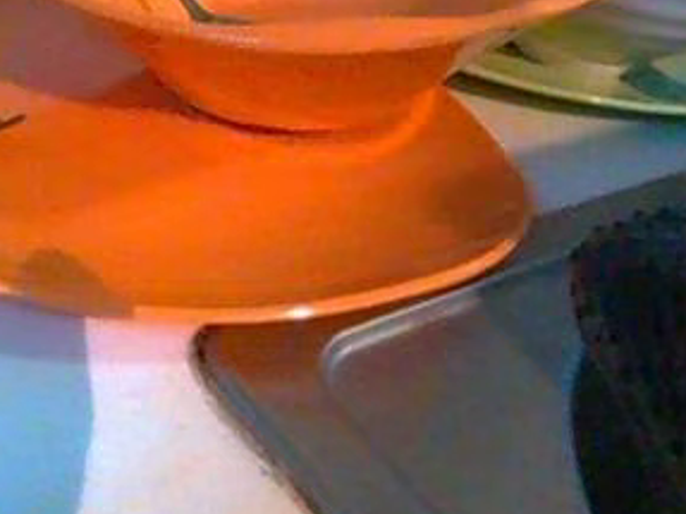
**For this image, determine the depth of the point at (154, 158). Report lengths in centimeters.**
approximately 26.7 cm

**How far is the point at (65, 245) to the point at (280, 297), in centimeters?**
approximately 5.4 cm

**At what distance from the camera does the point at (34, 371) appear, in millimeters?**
approximately 205 mm

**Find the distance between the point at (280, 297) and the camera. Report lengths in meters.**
approximately 0.218 m

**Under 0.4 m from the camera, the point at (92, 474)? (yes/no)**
yes

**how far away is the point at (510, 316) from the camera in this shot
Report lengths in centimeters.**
approximately 26.1 cm

